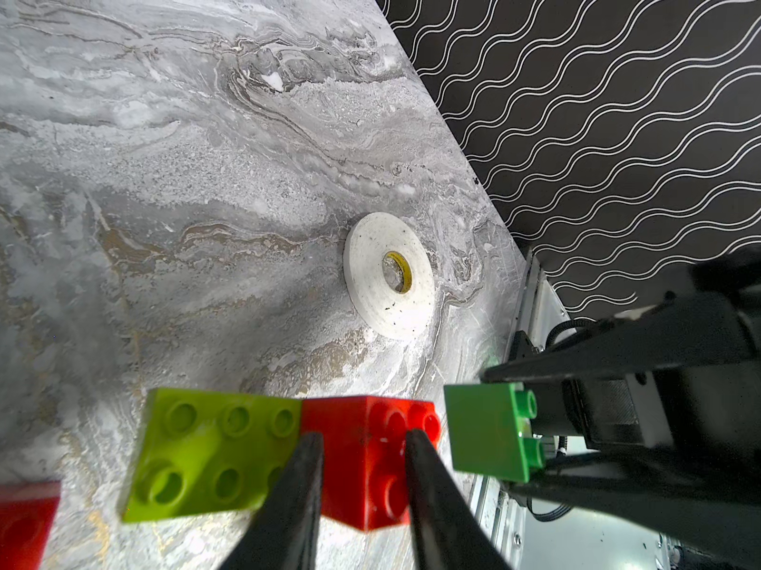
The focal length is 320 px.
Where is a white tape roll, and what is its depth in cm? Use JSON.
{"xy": [394, 307], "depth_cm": 29.9}
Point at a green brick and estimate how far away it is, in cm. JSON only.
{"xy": [219, 444], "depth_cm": 9.8}
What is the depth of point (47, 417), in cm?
14.3
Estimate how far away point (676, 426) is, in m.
0.134
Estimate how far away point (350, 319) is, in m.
0.274
